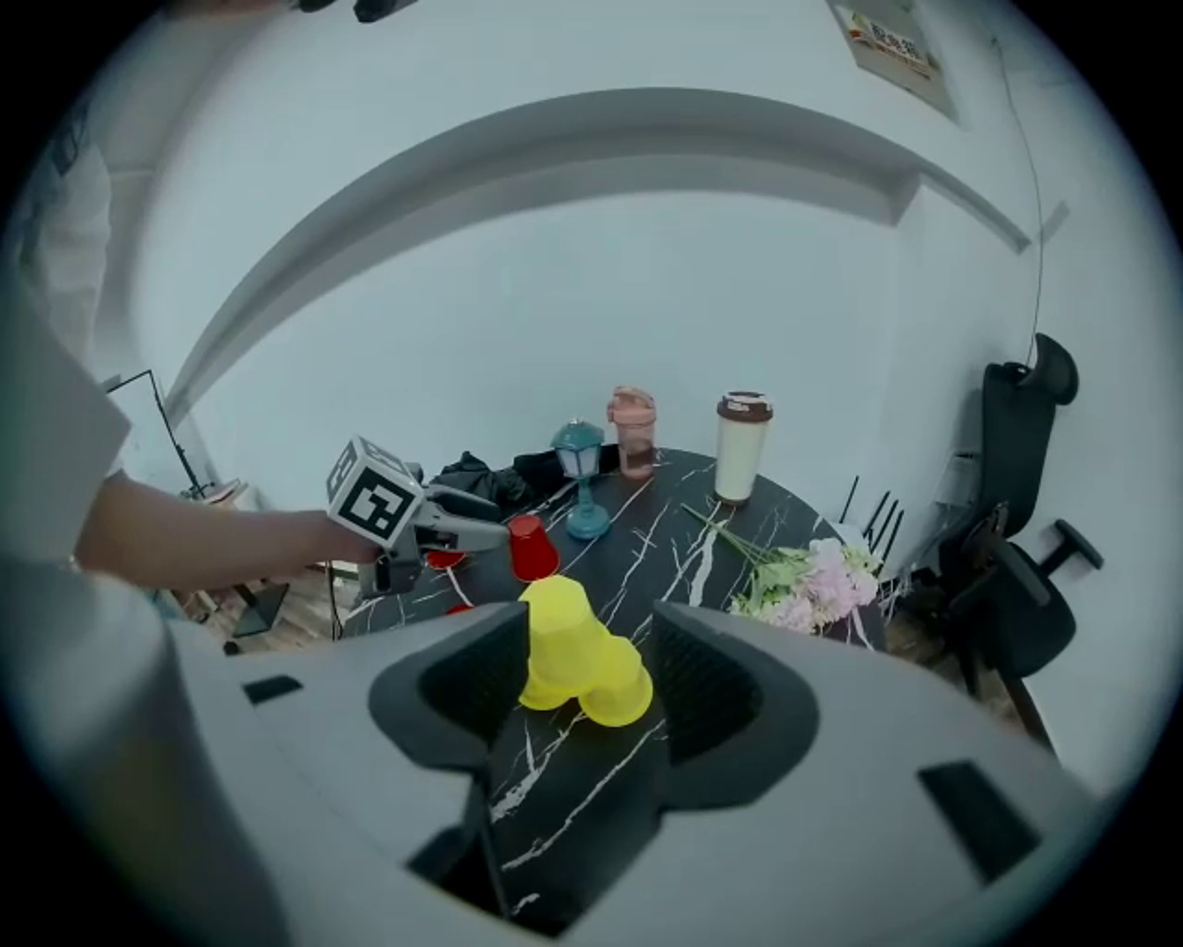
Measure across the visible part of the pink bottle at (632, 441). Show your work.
Actual size ≈ 18.9 cm
Edges: (632, 387), (632, 478)
Size in pixels = 478 − 387 = 91 px
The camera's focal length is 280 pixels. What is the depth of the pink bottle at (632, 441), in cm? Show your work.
Distance from the camera = focal length × actual size ÷ size in pixels = 280 × 18.9 ÷ 91 = 58.2 cm
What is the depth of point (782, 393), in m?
0.63
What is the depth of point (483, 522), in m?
0.30
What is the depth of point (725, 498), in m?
0.47
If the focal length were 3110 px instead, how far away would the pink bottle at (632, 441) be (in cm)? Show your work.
Distance from the camera = focal length × actual size ÷ size in pixels = 3110 × 18.9 ÷ 91 = 645.9 cm
